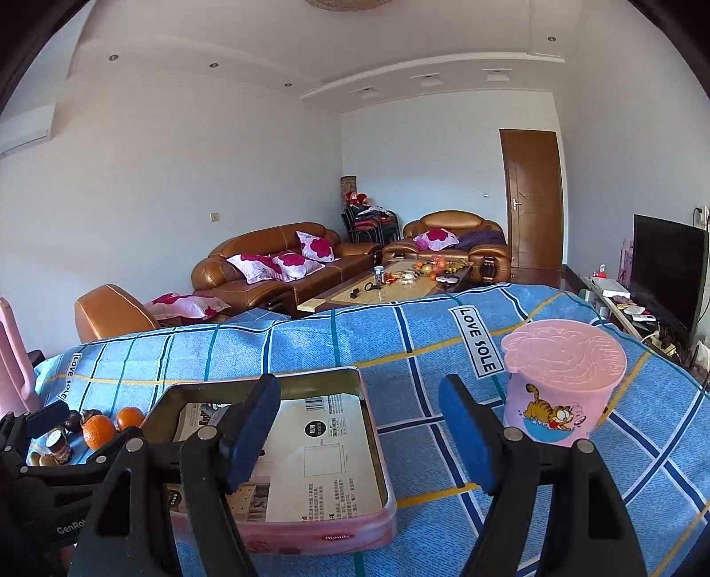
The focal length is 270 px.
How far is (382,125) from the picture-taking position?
12.186ft

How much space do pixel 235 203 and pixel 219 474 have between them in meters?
3.064

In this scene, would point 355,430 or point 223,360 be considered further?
point 223,360

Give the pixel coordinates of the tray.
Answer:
[372, 444]

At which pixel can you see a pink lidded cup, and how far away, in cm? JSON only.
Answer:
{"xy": [561, 381], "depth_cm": 13.0}

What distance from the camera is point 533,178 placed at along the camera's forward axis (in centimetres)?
303.4

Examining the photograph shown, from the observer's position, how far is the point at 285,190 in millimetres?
3201

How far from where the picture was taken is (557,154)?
270.2 cm

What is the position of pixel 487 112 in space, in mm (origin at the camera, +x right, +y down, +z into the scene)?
(1908, -2840, 2945)

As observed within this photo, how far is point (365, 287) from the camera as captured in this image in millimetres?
1733

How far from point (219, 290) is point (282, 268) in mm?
621

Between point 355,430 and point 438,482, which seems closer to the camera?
point 438,482

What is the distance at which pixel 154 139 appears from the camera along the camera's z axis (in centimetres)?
161.5

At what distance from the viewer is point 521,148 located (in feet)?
9.639

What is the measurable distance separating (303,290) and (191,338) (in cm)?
193.1

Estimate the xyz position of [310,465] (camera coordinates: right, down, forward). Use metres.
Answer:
(-0.038, 0.128, 0.189)

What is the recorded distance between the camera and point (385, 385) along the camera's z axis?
0.266 meters

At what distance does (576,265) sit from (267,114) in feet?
14.860

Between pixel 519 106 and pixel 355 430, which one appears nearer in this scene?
pixel 355 430
